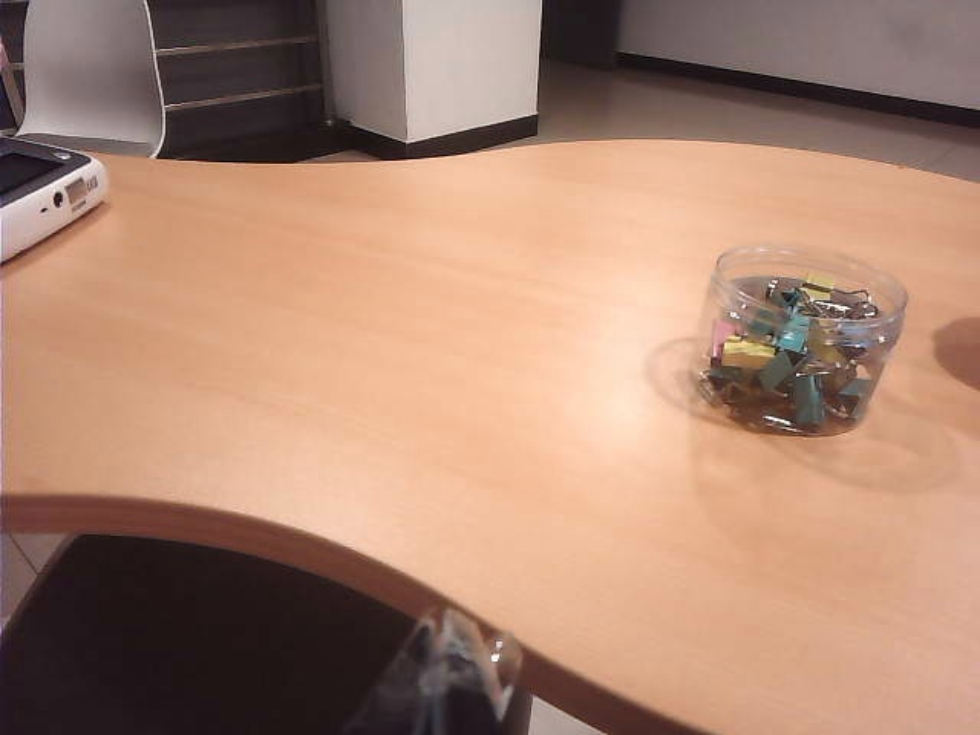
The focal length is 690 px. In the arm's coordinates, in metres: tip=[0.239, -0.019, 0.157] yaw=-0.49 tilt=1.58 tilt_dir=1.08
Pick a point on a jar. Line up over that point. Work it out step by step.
Jar: pixel (801, 328)
Going straight down, the gripper lands: below the image
Error right in the image ≈ 0.153 m
Error up in the image ≈ 0.249 m
Image right, in the arm's axes = (cos(yaw), sin(yaw)) = (cos(-0.49), sin(-0.49)) = (0.882, -0.471)
Image up, in the arm's axes = (-sin(yaw), cos(yaw)) = (0.471, 0.882)
Move = error right * image right + error up * image up = 0.153 * (0.882, -0.471) + 0.249 * (0.471, 0.882) = (0.252, 0.148) m
Goal = tip + move = (0.239, -0.019) + (0.252, 0.148) = (0.491, 0.129) m
Length of the move = sqrt(0.252^2 + 0.148^2) = 0.292 m
Lined up to begin with (within 0.02 m)? 0.292 >= 0.02, so no
